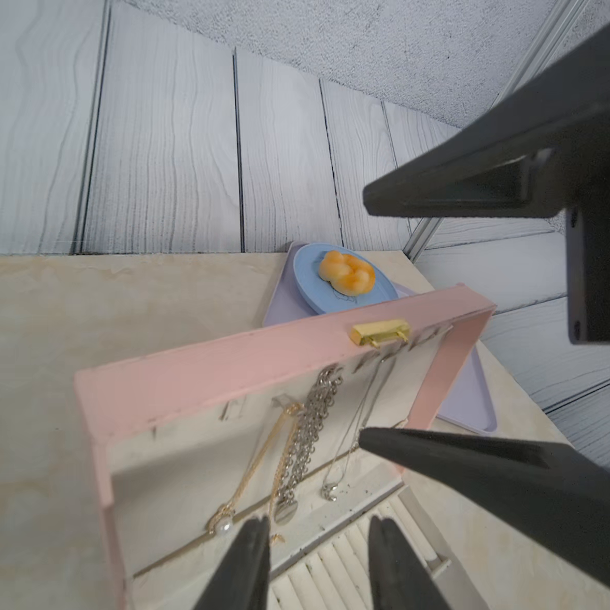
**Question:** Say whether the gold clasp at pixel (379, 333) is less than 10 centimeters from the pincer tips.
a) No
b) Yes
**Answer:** b

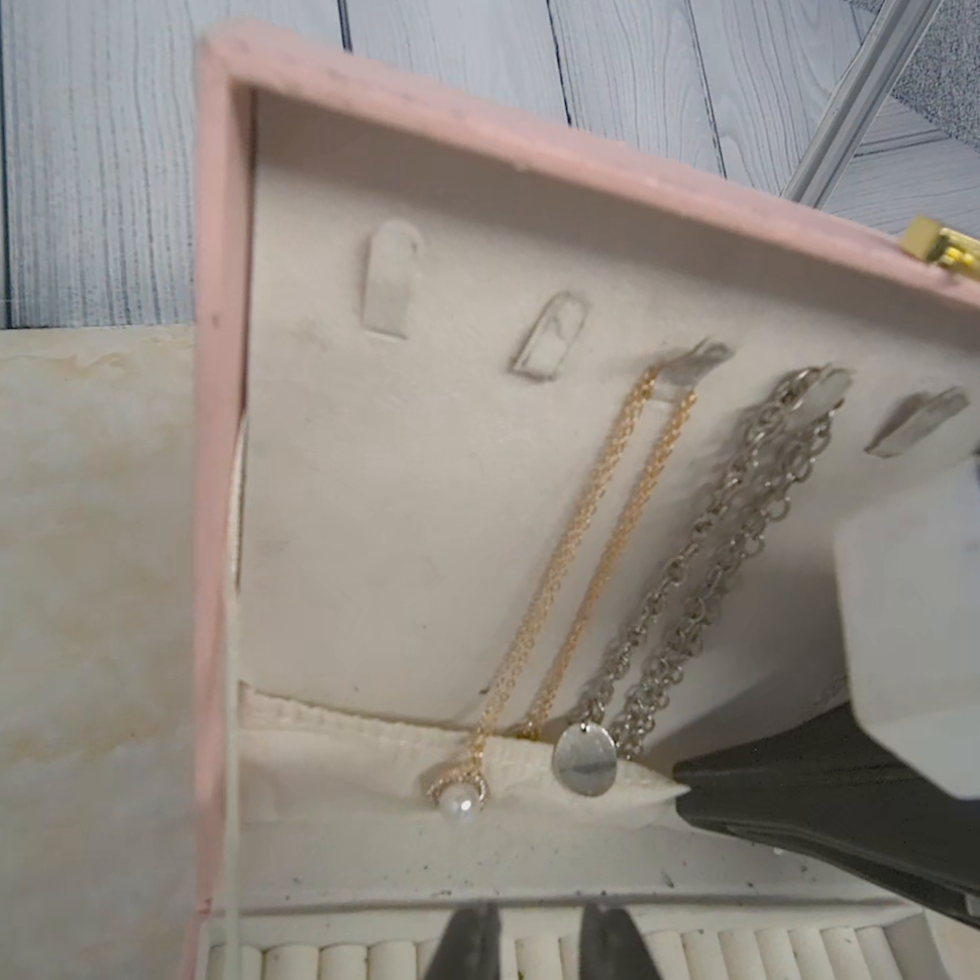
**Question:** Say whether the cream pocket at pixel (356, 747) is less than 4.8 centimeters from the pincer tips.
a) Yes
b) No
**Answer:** b

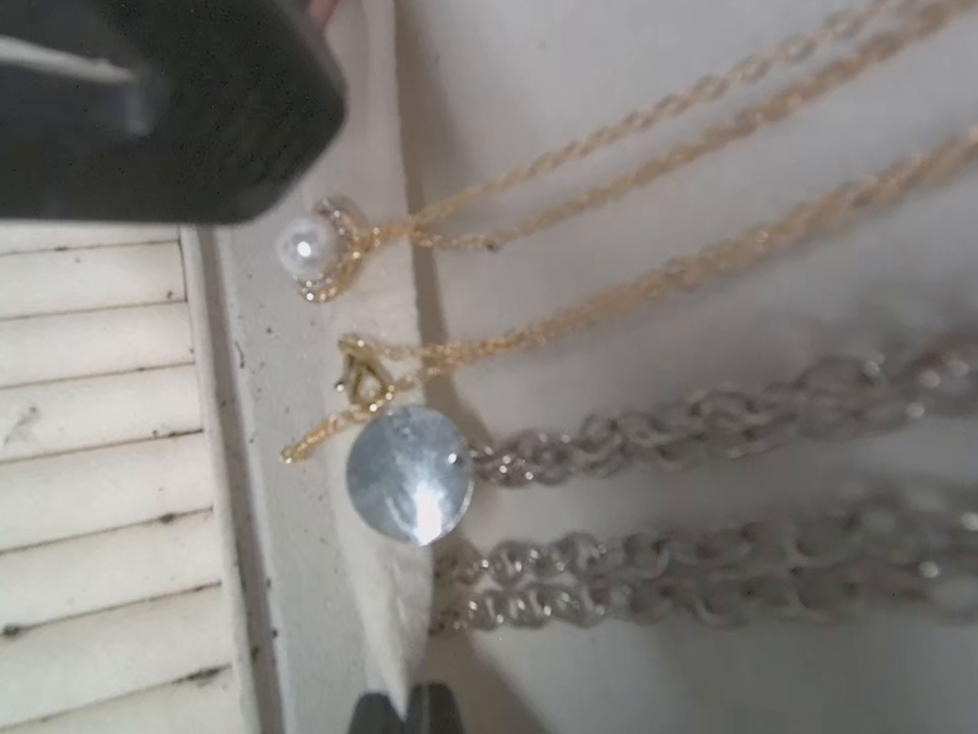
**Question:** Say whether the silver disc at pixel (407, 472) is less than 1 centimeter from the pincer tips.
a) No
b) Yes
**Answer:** a

